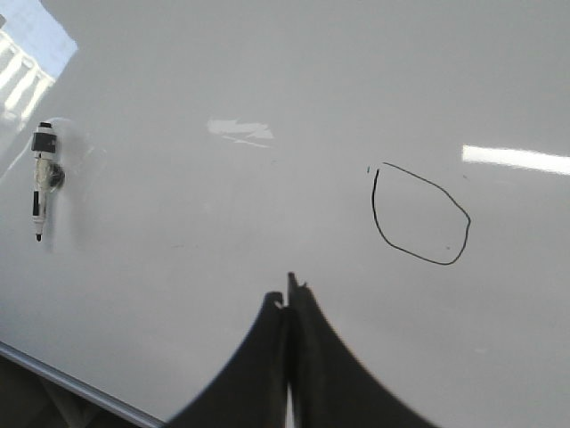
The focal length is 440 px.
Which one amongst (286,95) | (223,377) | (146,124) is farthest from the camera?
(146,124)

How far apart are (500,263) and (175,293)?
12.39 inches

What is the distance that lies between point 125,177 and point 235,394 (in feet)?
1.502

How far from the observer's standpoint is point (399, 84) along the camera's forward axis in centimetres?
36.4

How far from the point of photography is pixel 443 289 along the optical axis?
13.88 inches

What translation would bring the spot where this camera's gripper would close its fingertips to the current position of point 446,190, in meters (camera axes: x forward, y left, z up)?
(0.233, -0.128, 0.042)

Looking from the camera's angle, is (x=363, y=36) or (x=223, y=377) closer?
(x=223, y=377)

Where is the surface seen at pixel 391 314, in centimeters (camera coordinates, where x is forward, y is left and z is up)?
(37.1, -9.2, -9.3)

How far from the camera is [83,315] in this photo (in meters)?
0.529

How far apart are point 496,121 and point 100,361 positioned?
0.488 meters

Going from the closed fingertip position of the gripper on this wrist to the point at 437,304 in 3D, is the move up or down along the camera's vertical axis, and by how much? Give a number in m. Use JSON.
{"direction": "down", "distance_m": 0.049}

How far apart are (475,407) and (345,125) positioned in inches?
9.84

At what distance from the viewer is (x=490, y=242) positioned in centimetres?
33.7

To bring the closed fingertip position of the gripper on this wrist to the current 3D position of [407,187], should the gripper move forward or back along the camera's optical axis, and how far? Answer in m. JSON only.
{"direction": "forward", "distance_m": 0.246}

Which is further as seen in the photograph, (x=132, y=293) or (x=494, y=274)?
(x=132, y=293)

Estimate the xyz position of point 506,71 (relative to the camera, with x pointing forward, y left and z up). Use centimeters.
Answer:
(33.0, -16.7, 9.8)

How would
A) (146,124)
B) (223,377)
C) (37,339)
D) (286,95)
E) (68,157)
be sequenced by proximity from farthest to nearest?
(37,339) > (68,157) > (146,124) > (286,95) > (223,377)

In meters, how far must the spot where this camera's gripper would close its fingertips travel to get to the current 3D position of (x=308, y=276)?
0.289

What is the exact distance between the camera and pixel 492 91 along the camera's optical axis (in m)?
0.334

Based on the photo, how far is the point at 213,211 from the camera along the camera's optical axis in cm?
44.4

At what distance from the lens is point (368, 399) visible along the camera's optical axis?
0.067 metres

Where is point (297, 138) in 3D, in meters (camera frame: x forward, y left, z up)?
(0.403, -0.014, 0.060)

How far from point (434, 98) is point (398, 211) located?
9.5 centimetres

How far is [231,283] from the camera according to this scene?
43.9cm

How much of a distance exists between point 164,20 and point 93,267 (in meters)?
0.289

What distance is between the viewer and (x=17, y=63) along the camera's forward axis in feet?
1.815

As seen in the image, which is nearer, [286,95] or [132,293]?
[286,95]
